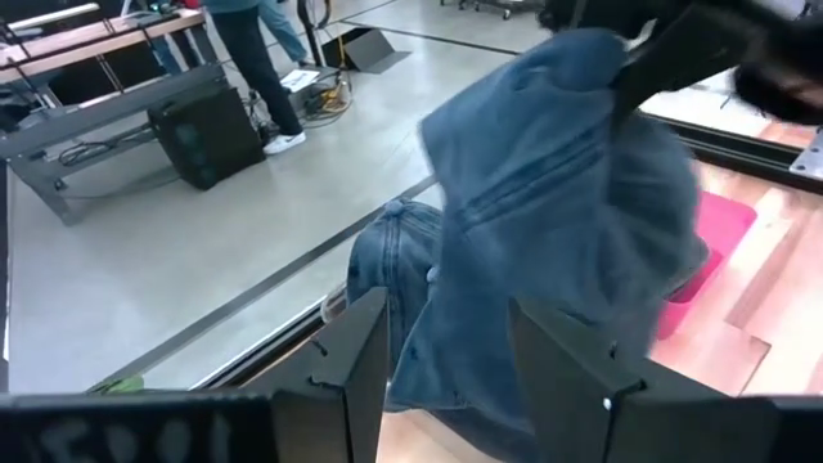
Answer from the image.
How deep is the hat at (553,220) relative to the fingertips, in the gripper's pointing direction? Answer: 2.4 inches.
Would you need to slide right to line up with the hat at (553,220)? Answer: Yes.
